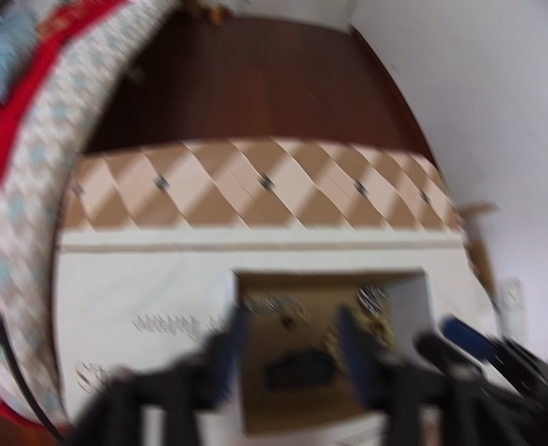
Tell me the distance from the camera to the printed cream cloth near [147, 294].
About 211 mm.
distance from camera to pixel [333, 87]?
Estimated at 1112 mm.
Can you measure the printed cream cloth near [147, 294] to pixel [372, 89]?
Looks like 1464 mm.
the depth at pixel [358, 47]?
That's 1435 mm.
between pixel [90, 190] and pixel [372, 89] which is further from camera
Pixel [372, 89] lies farther out.
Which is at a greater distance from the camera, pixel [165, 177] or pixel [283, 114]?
My answer is pixel [283, 114].
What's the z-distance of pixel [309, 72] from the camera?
About 1129 mm from the camera.
